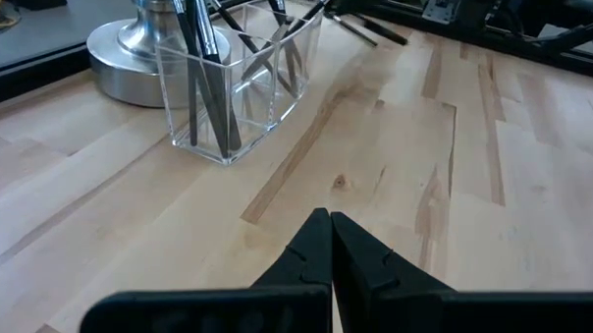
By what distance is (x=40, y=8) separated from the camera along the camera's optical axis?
2606 mm

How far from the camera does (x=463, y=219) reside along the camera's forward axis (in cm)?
22.9

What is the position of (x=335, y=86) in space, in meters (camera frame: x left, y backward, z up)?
(-0.044, -0.362, 0.090)

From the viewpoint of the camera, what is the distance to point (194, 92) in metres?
0.22

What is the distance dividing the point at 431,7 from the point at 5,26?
9.527 ft

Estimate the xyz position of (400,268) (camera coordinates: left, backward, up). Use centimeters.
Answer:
(-2.2, -6.6, -2.2)

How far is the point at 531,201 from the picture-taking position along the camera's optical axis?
0.833 feet

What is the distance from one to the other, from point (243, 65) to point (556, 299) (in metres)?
0.21

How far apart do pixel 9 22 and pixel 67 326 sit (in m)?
3.12

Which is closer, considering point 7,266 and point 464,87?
point 7,266

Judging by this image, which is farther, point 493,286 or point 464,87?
point 464,87

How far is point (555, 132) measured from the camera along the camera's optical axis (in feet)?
1.16

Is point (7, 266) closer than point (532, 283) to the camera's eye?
Yes

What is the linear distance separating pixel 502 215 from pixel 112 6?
3469mm

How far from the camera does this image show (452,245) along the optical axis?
0.21 m

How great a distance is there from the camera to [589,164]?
1.015ft

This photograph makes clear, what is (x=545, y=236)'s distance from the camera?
22.7 centimetres

